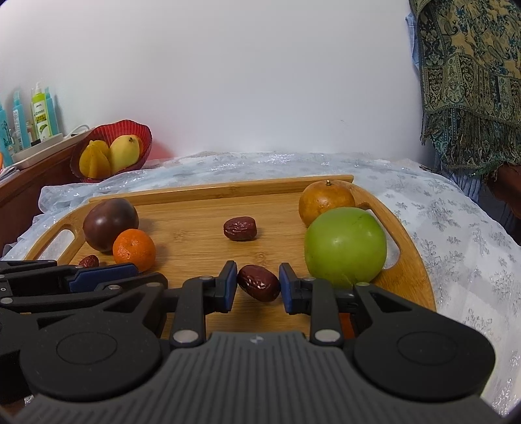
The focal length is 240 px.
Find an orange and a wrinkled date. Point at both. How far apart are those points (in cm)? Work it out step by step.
Orange: at (326, 201), depth ≈ 20.8 cm
Wrinkled date: at (240, 228), depth ≈ 22.0 cm
Gap in the image plane ≈ 8.0 cm
Depth gap = 22.0 - 20.8 = 1.2 cm
Total distance = sqrt(gap in the image plane^2 + depth gap^2) = sqrt(8.0^2 + 1.2^2) = 8.1 cm
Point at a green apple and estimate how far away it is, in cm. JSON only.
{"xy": [346, 246], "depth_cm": 14.1}
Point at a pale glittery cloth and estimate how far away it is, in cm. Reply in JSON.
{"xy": [456, 222], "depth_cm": 23.9}
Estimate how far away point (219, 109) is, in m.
0.577
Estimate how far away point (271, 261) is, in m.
0.201
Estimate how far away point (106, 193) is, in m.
0.375
